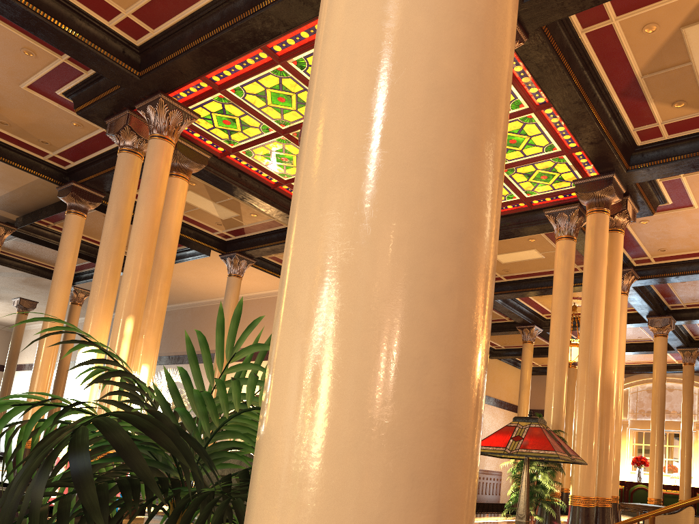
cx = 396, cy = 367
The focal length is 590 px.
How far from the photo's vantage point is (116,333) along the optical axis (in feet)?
26.1

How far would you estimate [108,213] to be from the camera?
28.7ft

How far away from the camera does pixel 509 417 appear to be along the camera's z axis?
86.0 feet

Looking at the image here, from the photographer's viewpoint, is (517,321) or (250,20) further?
(517,321)

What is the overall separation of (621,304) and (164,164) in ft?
31.8

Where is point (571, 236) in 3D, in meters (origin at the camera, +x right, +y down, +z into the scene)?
(3.07, -2.33, 10.52)

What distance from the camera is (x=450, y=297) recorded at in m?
0.83

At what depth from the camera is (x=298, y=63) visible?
784cm

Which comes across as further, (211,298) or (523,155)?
(211,298)

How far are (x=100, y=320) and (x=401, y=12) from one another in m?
8.74

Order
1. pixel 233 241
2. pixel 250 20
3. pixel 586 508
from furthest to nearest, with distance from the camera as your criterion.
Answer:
pixel 233 241, pixel 586 508, pixel 250 20

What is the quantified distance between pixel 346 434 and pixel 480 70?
23.0 inches

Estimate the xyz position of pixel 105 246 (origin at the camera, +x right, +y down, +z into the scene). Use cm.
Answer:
(-427, -177, 866)

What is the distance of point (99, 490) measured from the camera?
1123mm

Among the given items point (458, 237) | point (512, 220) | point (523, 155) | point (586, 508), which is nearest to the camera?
point (458, 237)

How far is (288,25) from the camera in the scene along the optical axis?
6758 millimetres

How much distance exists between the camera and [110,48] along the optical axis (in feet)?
25.2

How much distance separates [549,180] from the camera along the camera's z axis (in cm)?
1023

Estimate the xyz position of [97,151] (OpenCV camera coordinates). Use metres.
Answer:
(-5.48, -3.94, 10.79)

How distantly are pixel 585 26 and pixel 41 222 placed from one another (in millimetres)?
13514

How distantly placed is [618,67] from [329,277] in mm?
7959

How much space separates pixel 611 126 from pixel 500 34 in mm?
8460

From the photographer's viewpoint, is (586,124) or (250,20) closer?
(250,20)
